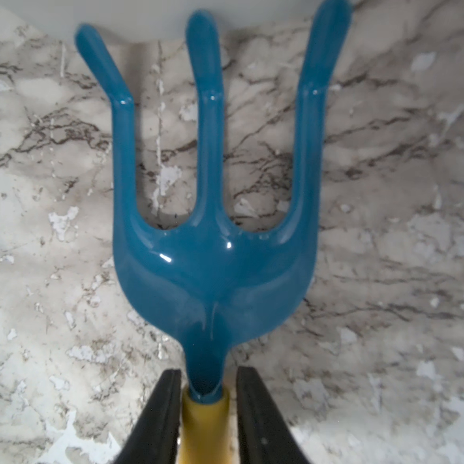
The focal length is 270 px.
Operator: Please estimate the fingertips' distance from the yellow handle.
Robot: Around 0.7 inches.
